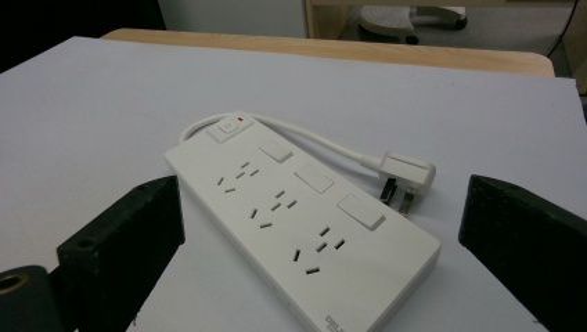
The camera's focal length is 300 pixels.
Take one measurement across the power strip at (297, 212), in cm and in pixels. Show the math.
Actual span: about 8.8 cm
Edges: (257, 271), (327, 169)
Span in pixels = sqrt((327 - 257)^2 + (271 - 169)^2) = 124 px
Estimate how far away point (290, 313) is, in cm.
18.0
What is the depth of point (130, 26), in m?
1.28
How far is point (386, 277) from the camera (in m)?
0.16
